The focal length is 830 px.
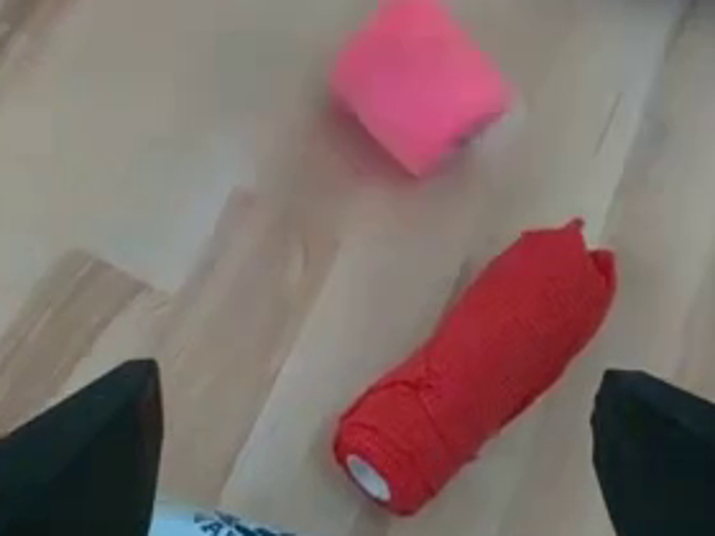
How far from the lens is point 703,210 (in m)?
0.397

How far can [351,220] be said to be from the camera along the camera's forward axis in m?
0.343

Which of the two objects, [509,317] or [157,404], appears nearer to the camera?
[157,404]

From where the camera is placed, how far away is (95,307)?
0.301 metres

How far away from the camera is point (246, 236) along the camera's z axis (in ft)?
1.073

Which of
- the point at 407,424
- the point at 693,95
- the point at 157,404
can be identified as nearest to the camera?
the point at 157,404

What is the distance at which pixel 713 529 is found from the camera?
8.2 cm

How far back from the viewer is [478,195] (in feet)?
1.196

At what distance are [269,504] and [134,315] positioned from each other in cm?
8.5

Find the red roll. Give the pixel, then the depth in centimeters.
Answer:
(473,373), 30.6 centimeters

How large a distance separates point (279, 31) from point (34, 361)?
17.4cm

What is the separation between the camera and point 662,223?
0.389 m

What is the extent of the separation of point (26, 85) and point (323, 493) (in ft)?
0.640

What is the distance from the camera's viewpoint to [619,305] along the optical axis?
369mm

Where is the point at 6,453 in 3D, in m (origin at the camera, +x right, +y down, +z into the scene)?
(-0.033, 0.017, 0.076)

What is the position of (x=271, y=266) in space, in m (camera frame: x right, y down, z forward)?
(-0.034, -0.001, 0.326)

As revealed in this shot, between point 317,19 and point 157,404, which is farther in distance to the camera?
point 317,19

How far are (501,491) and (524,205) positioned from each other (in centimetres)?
12.3
